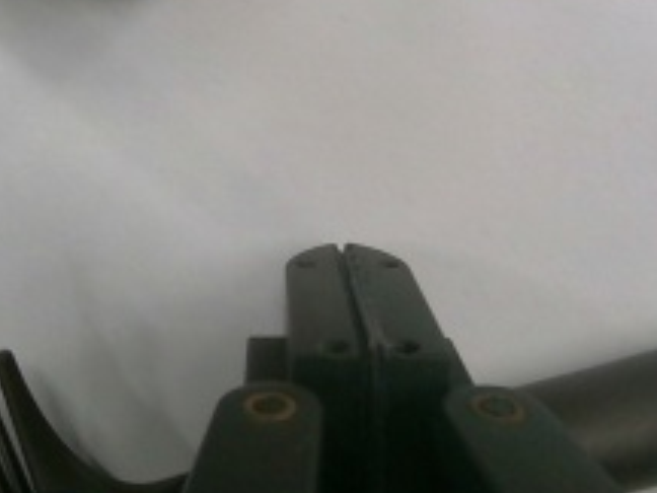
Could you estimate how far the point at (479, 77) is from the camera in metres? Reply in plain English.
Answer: The camera is 0.119 meters from the point at (479, 77).
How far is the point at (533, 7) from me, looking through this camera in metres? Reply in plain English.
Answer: Approximately 0.121 meters.
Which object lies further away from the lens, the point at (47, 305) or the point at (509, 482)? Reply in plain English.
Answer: The more distant is the point at (47, 305).
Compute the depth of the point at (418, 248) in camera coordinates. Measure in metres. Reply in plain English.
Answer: Around 0.114 meters.
